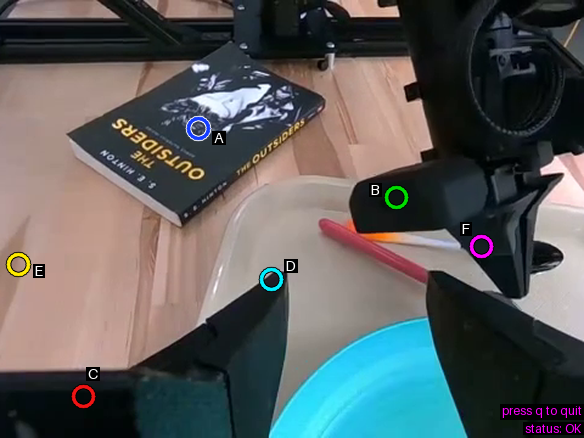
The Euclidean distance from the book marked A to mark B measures 0.244 m.
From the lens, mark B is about 0.201 m away.
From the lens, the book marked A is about 0.385 m away.
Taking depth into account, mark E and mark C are 0.329 m apart.
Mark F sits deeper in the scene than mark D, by 0.136 m.
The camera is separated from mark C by 0.036 m.
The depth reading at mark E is 0.308 m.
